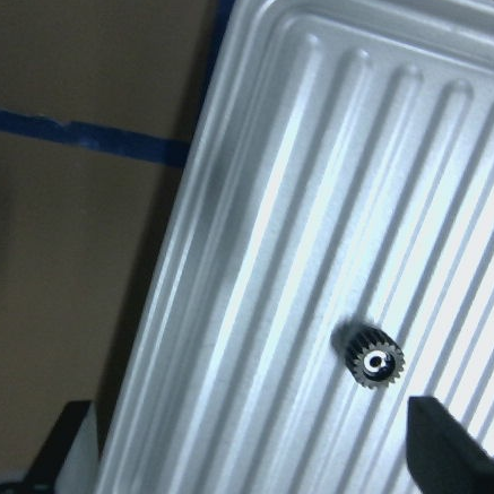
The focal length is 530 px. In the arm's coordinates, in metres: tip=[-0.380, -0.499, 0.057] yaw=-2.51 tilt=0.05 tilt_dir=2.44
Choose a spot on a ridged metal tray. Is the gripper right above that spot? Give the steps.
Ridged metal tray: pixel (297, 179)
Where the gripper would land: (237, 343)
Gap right in the picture ≈ 0.024 m
Gap up in the picture ≈ 0.067 m
Picture right, in the arm's axes = (cos(yaw), sin(yaw)) = (cos(-2.51), sin(-2.51)) = (-0.807, -0.590)
Picture up, in the arm's axes = (-sin(yaw), cos(yaw)) = (0.590, -0.807)
Move = gap right * picture right + gap up * picture up = 0.024 * (-0.807, -0.590) + 0.067 * (0.590, -0.807) = (0.020, -0.068) m
New position = tip + move = (-0.380, -0.499) + (0.020, -0.068) = (-0.360, -0.567) m
Length of the move = sqrt(0.020^2 + (-0.068)^2) = 0.071 m
Lined up (within 0.02 m)? 0.071 >= 0.02, so no
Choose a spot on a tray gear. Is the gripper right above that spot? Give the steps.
Tray gear: pixel (374, 361)
Where the gripper would land: (237, 343)
Gap right in the picture ≈ 0.055 m
Gap up in the picture ≈ -0.007 m
Picture right, in the arm's axes = (cos(yaw), sin(yaw)) = (cos(-2.51), sin(-2.51)) = (-0.807, -0.590)
Picture up, in the arm's axes = (-sin(yaw), cos(yaw)) = (0.590, -0.807)
Move = gap right * picture right + gap up * picture up = 0.055 * (-0.807, -0.590) + (-0.007) * (0.590, -0.807) = (-0.049, -0.027) m
New position = tip + move = (-0.380, -0.499) + (-0.049, -0.027) = (-0.429, -0.526) m
Length of the move = sqrt((-0.049)^2 + (-0.027)^2) = 0.056 m
Lined up (within 0.02 m)? 0.056 >= 0.02, so no
